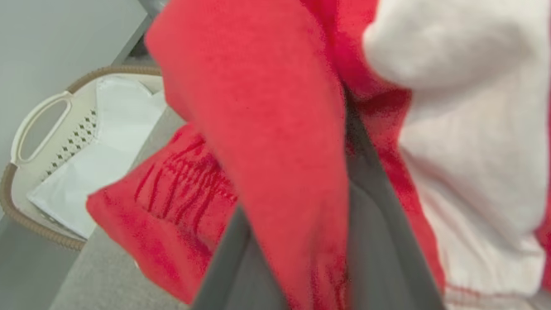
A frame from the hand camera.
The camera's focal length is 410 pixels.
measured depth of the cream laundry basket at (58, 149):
59 cm.
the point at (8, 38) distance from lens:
52 cm.
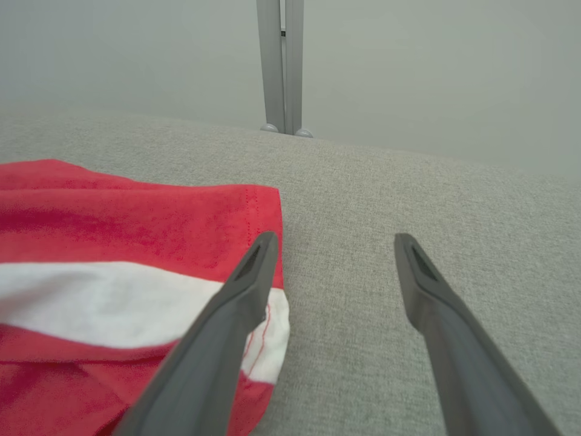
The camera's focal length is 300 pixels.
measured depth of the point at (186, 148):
28 cm.
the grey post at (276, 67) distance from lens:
55 cm.
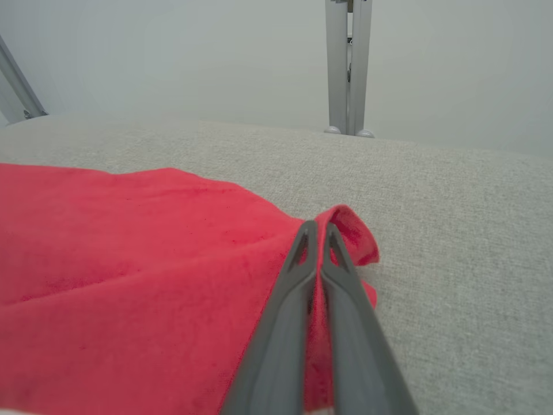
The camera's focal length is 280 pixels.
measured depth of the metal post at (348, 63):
51 cm.
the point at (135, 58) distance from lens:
71 cm.
